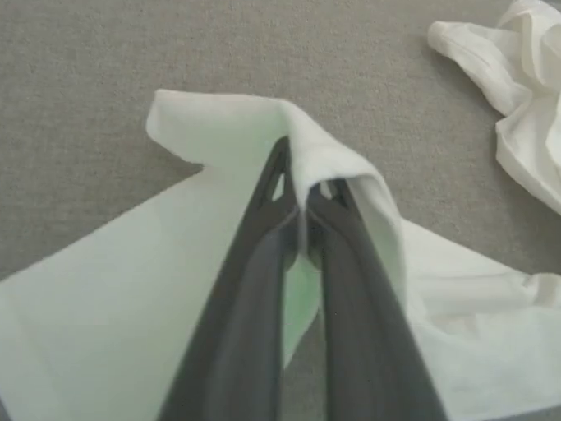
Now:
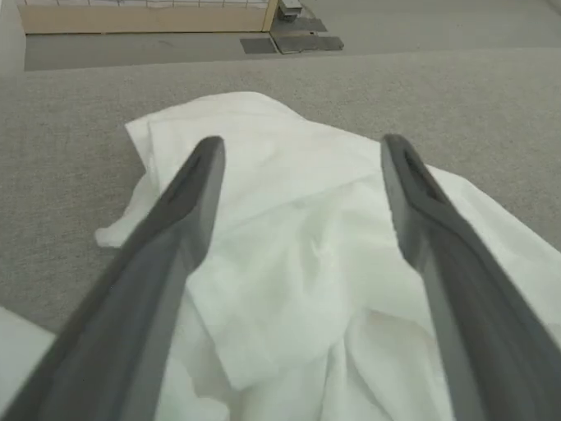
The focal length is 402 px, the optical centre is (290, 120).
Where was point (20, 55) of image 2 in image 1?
out of view
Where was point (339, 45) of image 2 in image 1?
hidden
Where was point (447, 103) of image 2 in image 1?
out of view
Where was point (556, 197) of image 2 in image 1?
out of view
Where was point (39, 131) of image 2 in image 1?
out of view
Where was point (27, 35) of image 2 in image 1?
out of view
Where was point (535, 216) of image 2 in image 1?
out of view
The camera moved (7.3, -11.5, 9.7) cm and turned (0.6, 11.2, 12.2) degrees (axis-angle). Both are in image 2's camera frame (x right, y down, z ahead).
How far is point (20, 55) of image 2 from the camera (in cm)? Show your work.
In image 1: out of view, so can't triangulate
Depth ≈ 64.9 cm
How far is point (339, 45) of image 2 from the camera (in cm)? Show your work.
In image 1: hidden, so can't triangulate
Depth ≈ 95.5 cm
